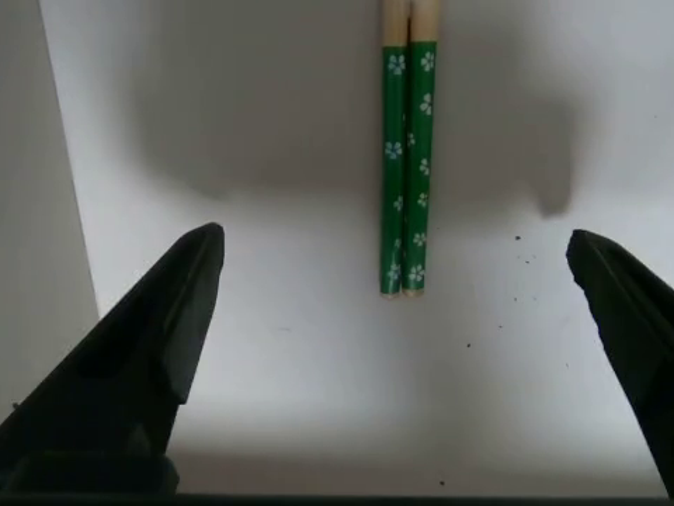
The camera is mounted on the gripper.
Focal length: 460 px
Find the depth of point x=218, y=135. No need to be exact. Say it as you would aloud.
thirteen centimetres
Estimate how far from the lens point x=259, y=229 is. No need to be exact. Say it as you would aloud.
fourteen centimetres
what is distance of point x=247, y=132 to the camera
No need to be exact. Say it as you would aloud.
thirteen centimetres
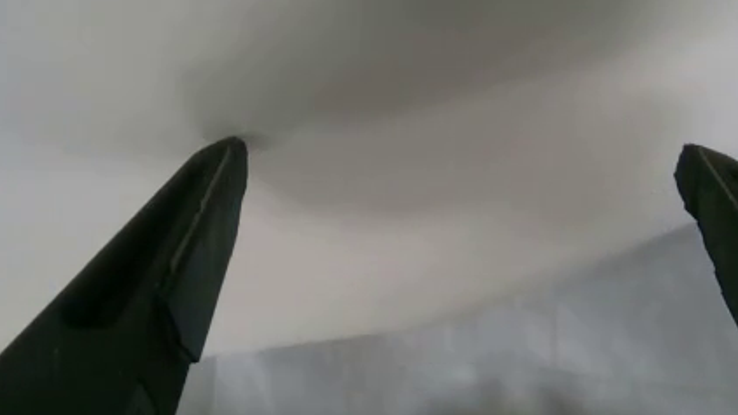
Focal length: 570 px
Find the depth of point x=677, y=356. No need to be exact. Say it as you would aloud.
fifty-seven centimetres
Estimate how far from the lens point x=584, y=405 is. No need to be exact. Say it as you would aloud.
sixty-two centimetres
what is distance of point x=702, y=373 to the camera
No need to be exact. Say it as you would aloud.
fifty-five centimetres
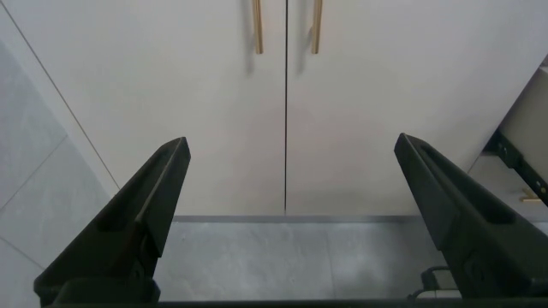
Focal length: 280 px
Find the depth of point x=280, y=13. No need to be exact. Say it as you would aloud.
thirty-six centimetres
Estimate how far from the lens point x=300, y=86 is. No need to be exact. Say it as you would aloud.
forty-three centimetres
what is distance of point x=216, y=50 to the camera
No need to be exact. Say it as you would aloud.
thirty-nine centimetres
